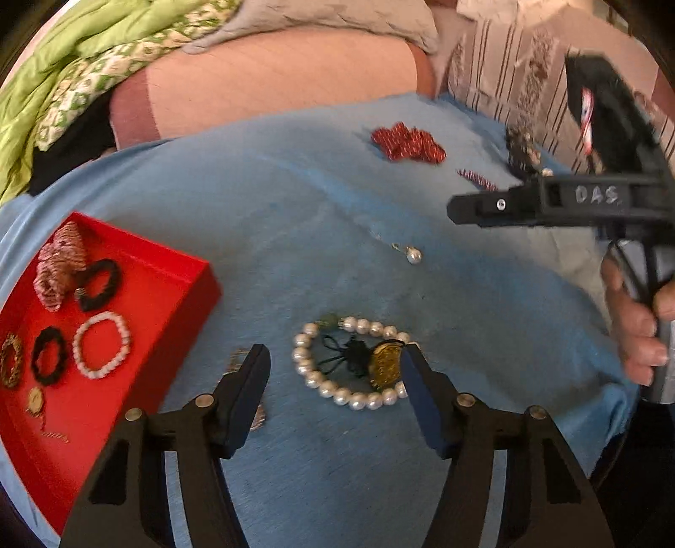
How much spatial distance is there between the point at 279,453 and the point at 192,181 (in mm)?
286

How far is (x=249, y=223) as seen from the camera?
215 mm

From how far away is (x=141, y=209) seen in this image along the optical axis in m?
0.224

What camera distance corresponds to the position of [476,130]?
42.6 cm

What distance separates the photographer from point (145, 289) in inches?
6.45

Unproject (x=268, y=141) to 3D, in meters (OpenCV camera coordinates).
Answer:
(-0.094, -0.196, 0.317)

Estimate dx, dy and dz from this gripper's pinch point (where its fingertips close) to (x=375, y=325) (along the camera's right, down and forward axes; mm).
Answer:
(25, -7, 28)

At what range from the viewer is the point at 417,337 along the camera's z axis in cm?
16.0

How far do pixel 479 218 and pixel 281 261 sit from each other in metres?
0.142

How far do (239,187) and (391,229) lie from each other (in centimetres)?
16.1

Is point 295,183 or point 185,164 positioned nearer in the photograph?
point 295,183

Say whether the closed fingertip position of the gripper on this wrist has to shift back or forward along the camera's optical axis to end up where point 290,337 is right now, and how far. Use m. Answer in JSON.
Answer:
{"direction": "forward", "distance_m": 0.027}

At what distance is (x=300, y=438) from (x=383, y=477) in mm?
51

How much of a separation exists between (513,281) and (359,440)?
18.5 cm

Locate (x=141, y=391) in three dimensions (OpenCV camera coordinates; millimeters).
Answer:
(-104, 59, 101)

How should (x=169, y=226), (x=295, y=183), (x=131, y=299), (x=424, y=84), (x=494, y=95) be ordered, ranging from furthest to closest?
(x=424, y=84), (x=494, y=95), (x=295, y=183), (x=169, y=226), (x=131, y=299)

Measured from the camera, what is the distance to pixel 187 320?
5.34 inches

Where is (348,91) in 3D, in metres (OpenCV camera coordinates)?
(0.029, -0.431, 0.472)

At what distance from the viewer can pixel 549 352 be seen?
0.152 m

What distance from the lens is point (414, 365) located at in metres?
0.091

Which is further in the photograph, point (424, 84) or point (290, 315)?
point (424, 84)

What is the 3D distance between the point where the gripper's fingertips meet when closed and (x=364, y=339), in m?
0.034

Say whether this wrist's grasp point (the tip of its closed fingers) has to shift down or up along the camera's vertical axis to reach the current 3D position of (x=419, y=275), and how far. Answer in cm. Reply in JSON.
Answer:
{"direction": "up", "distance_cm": 3.9}

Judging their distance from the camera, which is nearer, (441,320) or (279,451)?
(279,451)

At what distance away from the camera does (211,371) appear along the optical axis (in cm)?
13.9

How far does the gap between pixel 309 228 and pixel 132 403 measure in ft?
0.605

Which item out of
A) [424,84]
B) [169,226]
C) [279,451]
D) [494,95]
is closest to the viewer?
[279,451]
